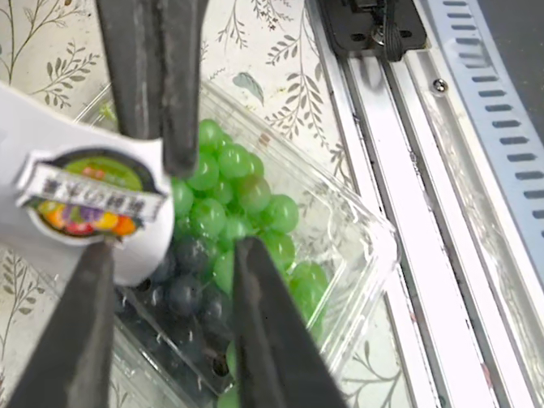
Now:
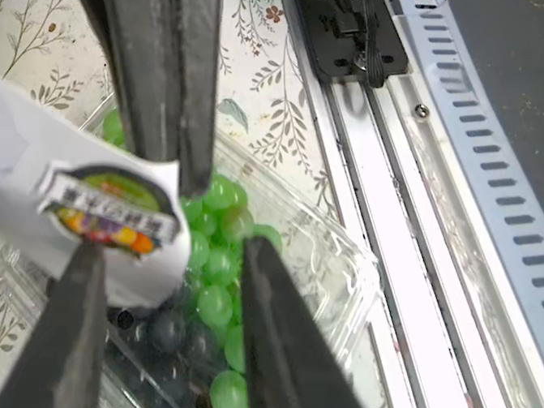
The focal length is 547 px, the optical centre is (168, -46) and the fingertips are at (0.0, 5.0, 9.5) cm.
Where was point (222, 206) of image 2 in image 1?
[238, 175]
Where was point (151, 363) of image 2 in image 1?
[168, 326]
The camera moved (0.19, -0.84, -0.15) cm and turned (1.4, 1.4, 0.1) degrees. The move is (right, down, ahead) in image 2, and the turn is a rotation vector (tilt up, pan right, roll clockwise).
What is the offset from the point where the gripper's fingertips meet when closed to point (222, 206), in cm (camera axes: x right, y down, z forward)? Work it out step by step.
Match in image 1: (238, 175)
Lens distortion: small, but non-square pixels can throw off triangulation
Depth by eye ~ 29.9 cm
Right of the camera ~ 3.0 cm
Down from the camera ~ 12.9 cm
From the fingertips = (right, down, depth) - fingertips = (3.0, 12.9, 29.9) - (0.0, 5.0, 9.5) = (3.0, 7.9, 20.4) cm
Is that point where the fingertips would close? no
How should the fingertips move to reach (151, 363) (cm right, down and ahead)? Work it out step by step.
Match in image 1: (168, 326)
Lens distortion: small, but non-square pixels can throw off triangulation
Depth by eye ~ 26.3 cm
Right of the camera ~ -0.8 cm
Down from the camera ~ 18.5 cm
From the fingertips = (right, down, depth) - fingertips = (-0.8, 18.5, 26.3) - (0.0, 5.0, 9.5) = (-0.8, 13.5, 16.8) cm
Is that point where the fingertips would close? no
